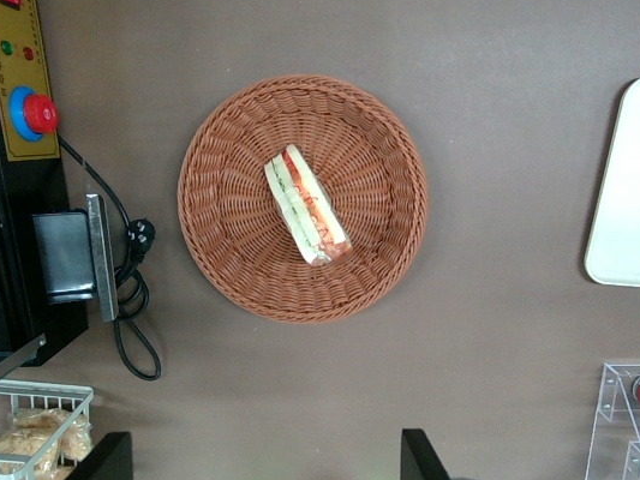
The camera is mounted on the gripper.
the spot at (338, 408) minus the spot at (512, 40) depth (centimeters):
10.6
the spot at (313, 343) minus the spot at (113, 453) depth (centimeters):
51.5
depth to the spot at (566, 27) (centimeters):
55.0
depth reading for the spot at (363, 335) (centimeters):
63.7
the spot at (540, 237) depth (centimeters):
60.2
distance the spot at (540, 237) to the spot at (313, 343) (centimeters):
33.5
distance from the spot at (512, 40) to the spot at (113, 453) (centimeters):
59.5
